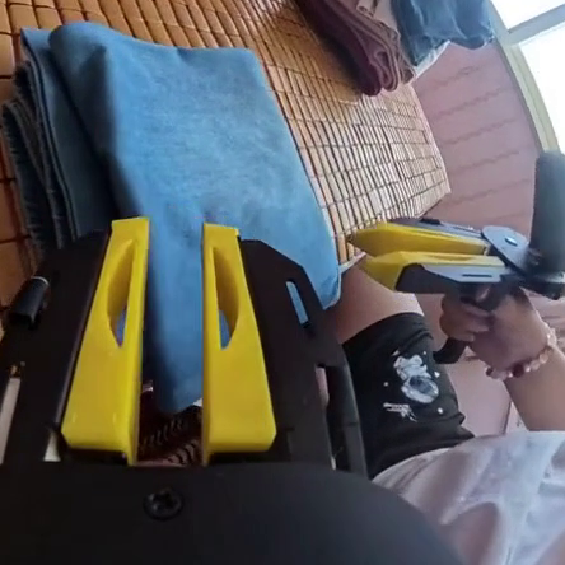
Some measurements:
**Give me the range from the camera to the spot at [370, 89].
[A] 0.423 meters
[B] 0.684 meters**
B

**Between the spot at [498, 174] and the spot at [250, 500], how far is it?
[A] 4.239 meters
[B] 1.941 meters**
B

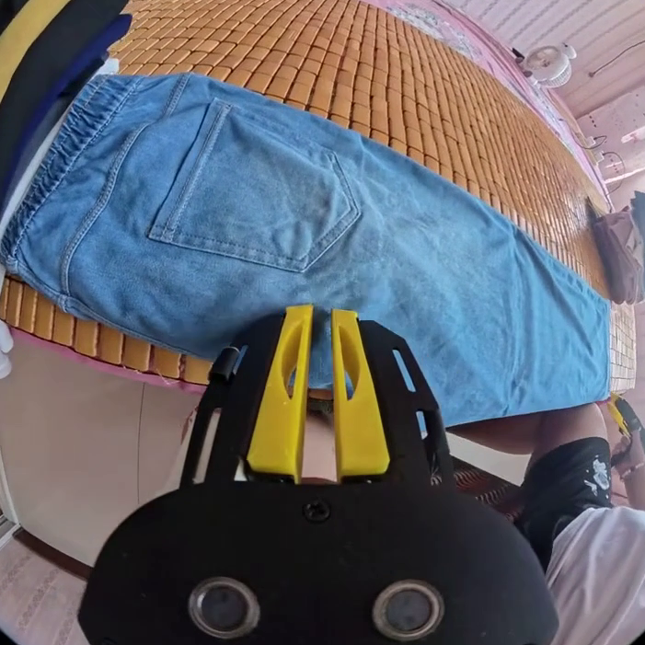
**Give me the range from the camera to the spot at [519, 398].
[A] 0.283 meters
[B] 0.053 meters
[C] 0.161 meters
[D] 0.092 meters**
A

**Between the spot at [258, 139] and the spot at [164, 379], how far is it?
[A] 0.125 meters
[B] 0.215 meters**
B

